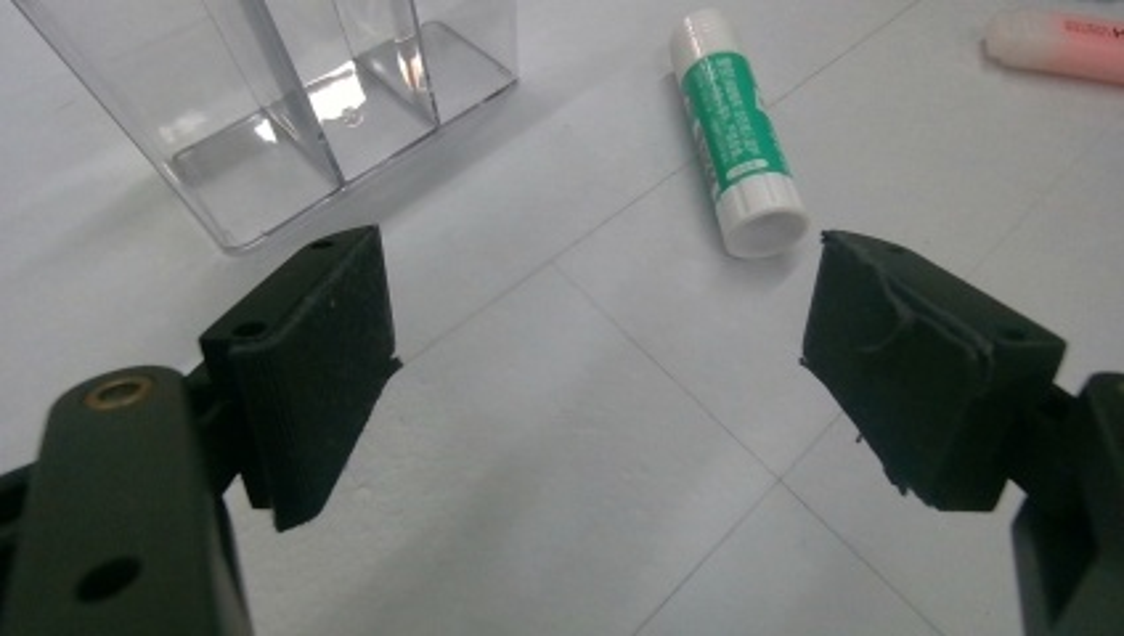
### Is the green label less than 36 mm wide from edge to edge? Reply YES or NO.
YES

### the move from the glue stick at [762, 218] to the green label at [732, 125] in camera left/right, up/down, forward/back?
Left: 4 mm, then up: 32 mm, then forward: 15 mm

